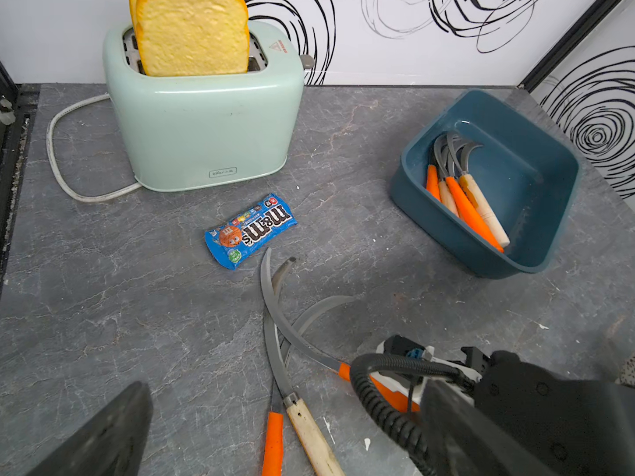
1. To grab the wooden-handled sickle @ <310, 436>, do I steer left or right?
right
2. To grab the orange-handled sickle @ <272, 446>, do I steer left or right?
left
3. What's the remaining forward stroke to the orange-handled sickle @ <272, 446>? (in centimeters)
about 11 centimeters
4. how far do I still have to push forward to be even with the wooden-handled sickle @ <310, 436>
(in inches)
about 4 inches
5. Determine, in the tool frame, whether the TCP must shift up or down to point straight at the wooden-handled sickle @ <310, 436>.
down
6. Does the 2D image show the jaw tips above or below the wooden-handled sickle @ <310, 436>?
above
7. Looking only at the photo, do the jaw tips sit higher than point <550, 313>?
no
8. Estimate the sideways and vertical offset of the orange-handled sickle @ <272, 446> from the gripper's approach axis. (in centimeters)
left 1 centimeter; down 23 centimeters
